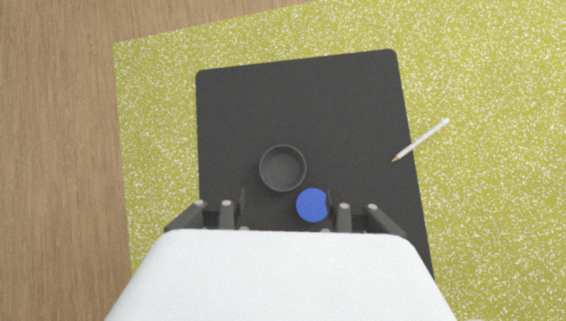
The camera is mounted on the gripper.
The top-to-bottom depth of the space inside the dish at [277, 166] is 2.1 cm.
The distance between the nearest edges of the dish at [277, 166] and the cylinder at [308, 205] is 1.1 cm.
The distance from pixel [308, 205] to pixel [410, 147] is 18.4 cm.
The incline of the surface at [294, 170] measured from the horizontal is 0°.
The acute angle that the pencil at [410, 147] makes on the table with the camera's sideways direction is 36°.
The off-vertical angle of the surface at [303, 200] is 90°.
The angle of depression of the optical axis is 80°.
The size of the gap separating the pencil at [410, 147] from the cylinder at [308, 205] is 11.7 cm.
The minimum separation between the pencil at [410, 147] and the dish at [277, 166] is 13.5 cm.
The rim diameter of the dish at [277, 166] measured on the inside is 6.7 cm.
